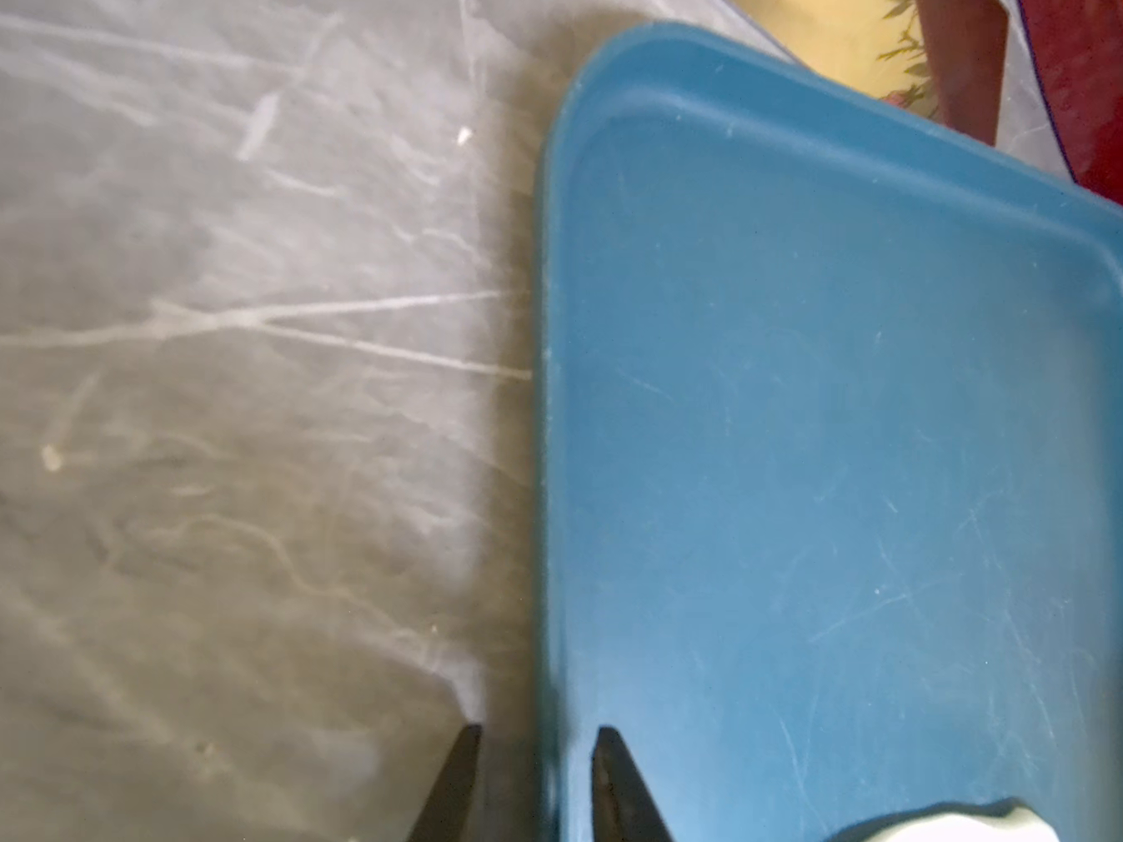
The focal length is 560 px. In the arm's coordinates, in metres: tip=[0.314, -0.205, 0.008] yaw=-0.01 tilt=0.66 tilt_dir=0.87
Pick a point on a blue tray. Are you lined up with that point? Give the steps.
Blue tray: pixel (850, 390)
Where the gripper would land if lowered straight down: (514, 739)
Gap right in the picture ~ 0.090 m
Gap up in the picture ~ 0.063 m
Picture right, in the arm's axes = (cos(yaw), sin(yaw)) = (cos(-0.01), sin(-0.01)) = (1.000, -0.010)
Picture up, in the arm's axes = (-sin(yaw), cos(yaw)) = (0.010, 1.000)
Move = gap right * picture right + gap up * picture up = 0.090 * (1.000, -0.010) + 0.063 * (0.010, 1.000) = (0.091, 0.062) m
Target = tip + move = (0.314, -0.205) + (0.091, 0.062) = (0.405, -0.143) m
Distance to move = sqrt(0.091**2 + 0.062**2) = 0.110 m
Lined up (within 0.02 m)? 0.110 >= 0.02, so no
